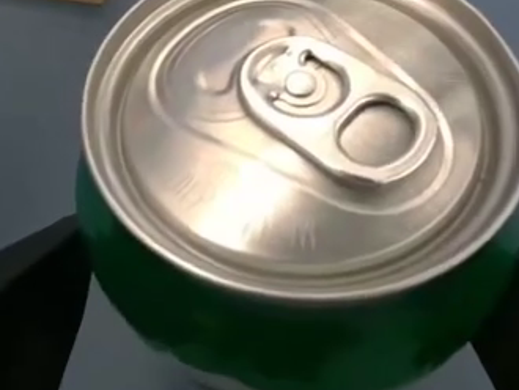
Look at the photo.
### The can at x=310, y=104: how far above or below the gripper axis, as the wrist camera sees it? (Unit: inches) Answer in a sentence.
Moving 1.4 inches up aligns it.

